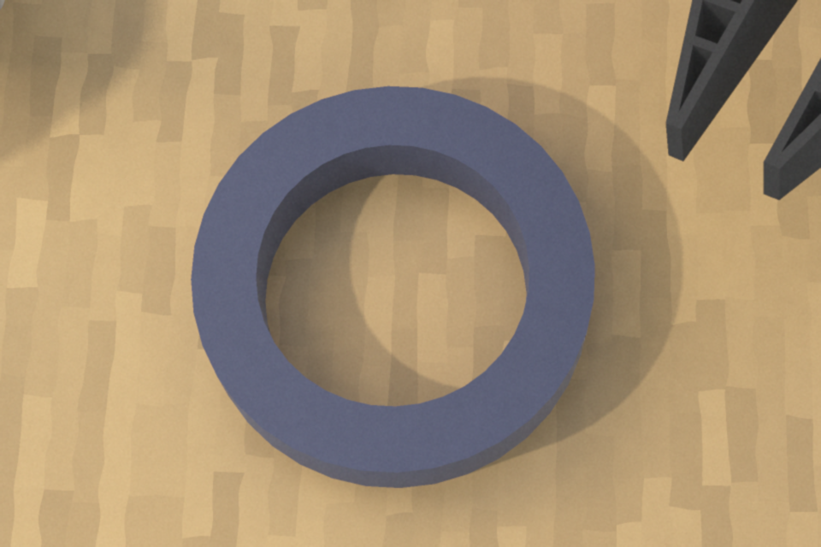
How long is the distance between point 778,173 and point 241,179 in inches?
6.86

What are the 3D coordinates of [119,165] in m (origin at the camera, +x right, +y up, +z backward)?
(-0.087, 0.032, -0.513)

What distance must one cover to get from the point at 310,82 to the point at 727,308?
0.142m

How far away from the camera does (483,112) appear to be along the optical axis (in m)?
0.489

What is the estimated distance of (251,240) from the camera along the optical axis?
47.9 centimetres

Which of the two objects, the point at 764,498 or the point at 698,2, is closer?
the point at 698,2

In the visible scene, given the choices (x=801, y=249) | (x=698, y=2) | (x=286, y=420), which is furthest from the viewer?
(x=801, y=249)

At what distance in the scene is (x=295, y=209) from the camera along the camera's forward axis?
0.499m

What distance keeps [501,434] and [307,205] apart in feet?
0.311

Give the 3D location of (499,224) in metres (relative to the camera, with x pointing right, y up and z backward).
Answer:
(0.026, 0.014, -0.504)

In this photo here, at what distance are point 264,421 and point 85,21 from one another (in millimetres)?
147

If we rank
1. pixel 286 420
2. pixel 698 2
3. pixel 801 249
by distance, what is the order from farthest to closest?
pixel 801 249, pixel 286 420, pixel 698 2

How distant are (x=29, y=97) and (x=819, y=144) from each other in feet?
0.837

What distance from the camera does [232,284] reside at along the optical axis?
0.476m

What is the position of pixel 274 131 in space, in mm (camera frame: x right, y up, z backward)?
(-39, 41, -489)

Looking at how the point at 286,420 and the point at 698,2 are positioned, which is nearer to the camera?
the point at 698,2

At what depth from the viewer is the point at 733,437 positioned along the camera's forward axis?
483mm

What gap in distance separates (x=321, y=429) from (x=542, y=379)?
0.202 ft

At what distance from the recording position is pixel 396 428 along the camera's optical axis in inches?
18.20

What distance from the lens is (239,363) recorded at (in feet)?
1.539

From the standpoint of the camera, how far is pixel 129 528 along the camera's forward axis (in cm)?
48.1

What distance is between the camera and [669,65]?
517 millimetres

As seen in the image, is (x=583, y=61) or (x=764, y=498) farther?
(x=583, y=61)
